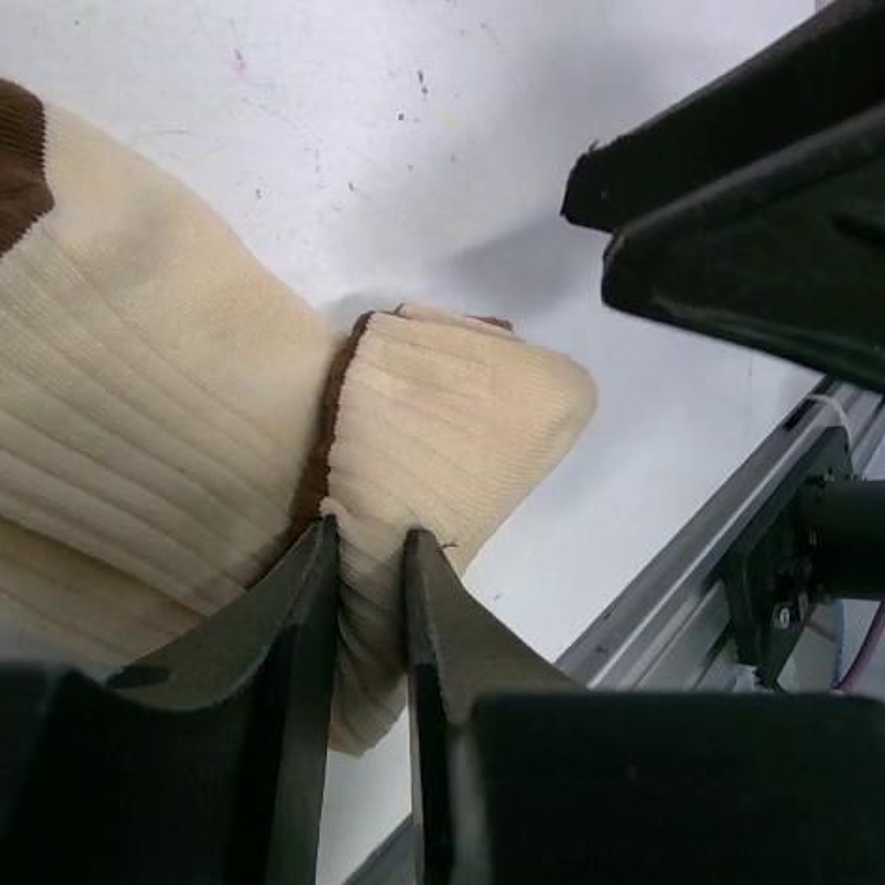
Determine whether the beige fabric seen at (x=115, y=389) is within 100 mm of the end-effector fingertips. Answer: yes
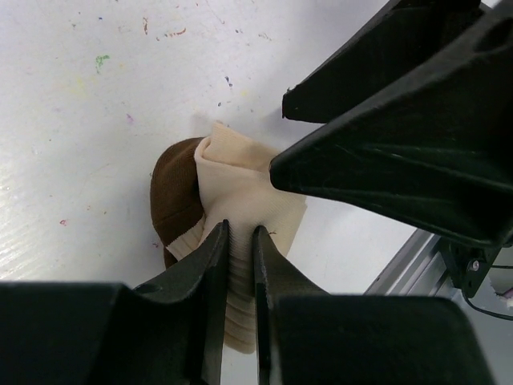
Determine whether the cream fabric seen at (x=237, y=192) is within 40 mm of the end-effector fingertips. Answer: yes
